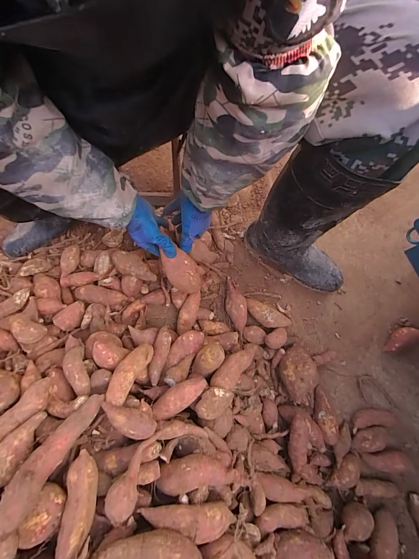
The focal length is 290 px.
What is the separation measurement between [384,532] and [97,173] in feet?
2.737

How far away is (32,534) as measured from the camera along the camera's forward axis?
355 mm

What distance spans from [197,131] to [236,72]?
0.121m

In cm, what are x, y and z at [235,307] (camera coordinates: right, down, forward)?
(5.9, 6.3, 65.3)

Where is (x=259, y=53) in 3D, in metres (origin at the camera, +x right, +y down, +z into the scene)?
(0.046, -0.209, 0.268)

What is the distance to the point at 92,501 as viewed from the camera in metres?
0.373

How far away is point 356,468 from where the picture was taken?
1.954 feet

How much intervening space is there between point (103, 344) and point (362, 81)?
20.05 inches

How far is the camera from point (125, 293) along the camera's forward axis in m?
0.655

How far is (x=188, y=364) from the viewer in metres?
0.538

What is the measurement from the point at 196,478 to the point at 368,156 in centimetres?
47.8

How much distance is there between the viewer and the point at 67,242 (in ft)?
2.266

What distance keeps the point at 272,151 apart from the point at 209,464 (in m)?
0.432

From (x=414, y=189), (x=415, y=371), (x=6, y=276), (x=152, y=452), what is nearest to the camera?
(x=152, y=452)

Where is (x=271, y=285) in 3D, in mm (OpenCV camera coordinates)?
(153, 15, 715)

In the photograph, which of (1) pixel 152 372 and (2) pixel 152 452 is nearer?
(2) pixel 152 452

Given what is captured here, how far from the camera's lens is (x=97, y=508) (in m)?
0.386

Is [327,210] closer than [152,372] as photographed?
Yes

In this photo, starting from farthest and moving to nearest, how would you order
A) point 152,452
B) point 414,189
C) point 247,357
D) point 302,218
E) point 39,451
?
point 414,189 → point 247,357 → point 302,218 → point 152,452 → point 39,451

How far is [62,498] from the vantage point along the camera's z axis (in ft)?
1.240

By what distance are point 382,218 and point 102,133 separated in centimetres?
71.8

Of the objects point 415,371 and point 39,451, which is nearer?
point 39,451

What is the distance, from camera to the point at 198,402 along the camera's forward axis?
18.85 inches
